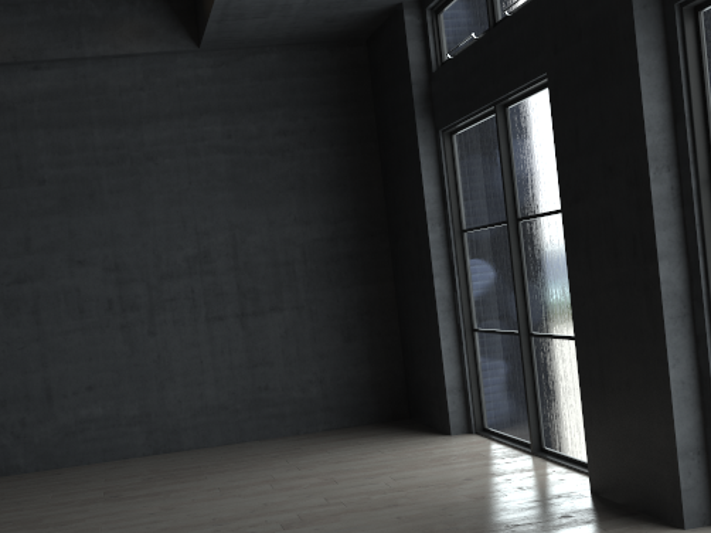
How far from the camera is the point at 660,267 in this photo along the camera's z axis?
6405mm

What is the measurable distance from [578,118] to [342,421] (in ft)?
19.5

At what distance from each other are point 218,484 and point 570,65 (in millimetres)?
4490

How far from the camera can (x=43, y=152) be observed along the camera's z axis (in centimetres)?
1210

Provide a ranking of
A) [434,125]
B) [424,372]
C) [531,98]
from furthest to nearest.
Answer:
1. [424,372]
2. [434,125]
3. [531,98]

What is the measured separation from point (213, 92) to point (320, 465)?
13.5ft

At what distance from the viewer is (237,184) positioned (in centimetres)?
1243

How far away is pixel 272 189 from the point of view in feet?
41.0

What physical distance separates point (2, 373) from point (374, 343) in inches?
141

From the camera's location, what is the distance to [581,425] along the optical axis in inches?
337

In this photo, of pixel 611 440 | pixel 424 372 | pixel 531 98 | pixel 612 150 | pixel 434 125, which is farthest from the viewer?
pixel 424 372

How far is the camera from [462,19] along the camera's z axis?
10.3m

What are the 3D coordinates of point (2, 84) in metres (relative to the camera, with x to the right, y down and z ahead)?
(-3.29, -1.68, 12.06)

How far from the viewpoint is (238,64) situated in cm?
1247

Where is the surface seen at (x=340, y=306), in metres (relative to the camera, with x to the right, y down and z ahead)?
(-0.15, 0.41, 12.58)

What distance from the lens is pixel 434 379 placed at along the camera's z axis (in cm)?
1147

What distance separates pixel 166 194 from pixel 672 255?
6.85m

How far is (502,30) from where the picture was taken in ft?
29.7

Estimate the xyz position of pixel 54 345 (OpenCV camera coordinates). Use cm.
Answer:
(-285, 75, 1207)

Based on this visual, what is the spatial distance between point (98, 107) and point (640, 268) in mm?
7001

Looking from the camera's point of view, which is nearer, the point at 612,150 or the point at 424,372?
the point at 612,150

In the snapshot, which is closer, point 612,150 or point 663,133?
point 663,133
